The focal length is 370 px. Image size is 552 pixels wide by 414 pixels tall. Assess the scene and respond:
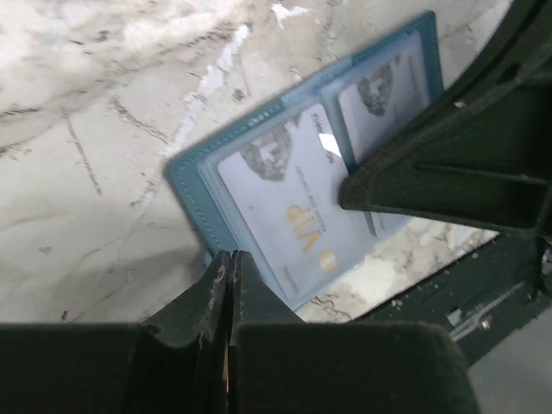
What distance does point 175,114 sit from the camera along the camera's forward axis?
0.462 ft

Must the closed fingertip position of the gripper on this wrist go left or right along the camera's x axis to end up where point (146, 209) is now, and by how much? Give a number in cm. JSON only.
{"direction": "left", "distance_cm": 3.5}

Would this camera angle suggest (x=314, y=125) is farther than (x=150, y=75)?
Yes

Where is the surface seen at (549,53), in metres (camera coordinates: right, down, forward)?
(0.090, -0.050, 0.128)

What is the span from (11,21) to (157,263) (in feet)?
0.316

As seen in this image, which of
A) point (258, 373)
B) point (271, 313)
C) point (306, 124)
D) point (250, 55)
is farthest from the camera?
point (306, 124)

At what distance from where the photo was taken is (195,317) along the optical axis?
0.080 meters

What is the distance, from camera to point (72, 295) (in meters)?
0.137

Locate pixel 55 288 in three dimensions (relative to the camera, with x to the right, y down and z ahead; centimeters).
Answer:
(-8.2, 3.0, 13.3)

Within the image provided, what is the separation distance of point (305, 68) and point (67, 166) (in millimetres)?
107

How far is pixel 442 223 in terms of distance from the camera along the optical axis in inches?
10.38

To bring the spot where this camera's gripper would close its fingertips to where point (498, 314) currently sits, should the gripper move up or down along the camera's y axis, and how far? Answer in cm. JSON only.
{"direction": "down", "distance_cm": 7.8}

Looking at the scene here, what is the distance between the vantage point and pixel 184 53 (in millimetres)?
137

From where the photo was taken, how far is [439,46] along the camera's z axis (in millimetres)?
213

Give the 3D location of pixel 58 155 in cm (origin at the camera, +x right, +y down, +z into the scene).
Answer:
(-7.4, -1.7, 12.2)

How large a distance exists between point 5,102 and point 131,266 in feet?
0.237

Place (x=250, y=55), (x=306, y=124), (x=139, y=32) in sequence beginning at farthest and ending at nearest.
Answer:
1. (x=306, y=124)
2. (x=250, y=55)
3. (x=139, y=32)

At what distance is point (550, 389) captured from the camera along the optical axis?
1.667 ft

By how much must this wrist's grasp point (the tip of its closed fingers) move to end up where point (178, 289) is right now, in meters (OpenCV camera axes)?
(-0.027, 0.016, 0.014)

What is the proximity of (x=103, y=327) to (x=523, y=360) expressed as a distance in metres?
0.507

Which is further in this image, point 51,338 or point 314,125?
point 314,125

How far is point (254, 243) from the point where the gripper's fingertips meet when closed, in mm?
26

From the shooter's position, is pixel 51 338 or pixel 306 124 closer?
pixel 51 338

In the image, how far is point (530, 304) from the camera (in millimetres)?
382

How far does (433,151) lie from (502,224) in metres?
0.042

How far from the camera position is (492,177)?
0.510ft

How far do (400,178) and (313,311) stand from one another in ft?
0.305
